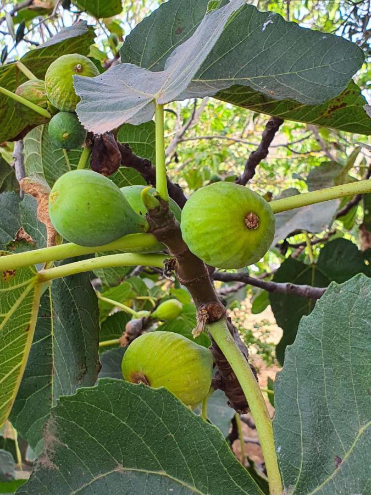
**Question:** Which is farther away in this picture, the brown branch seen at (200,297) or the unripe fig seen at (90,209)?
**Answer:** The brown branch.

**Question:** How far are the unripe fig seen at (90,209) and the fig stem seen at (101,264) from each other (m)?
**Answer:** Around 0.050 metres.

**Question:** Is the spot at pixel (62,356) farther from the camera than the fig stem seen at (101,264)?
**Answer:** Yep.

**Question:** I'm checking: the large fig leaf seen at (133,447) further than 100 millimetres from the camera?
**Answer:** Yep.

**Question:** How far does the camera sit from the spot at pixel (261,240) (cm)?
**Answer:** Around 32.3 centimetres.

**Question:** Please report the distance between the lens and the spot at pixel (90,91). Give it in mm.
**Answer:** Around 357 millimetres.

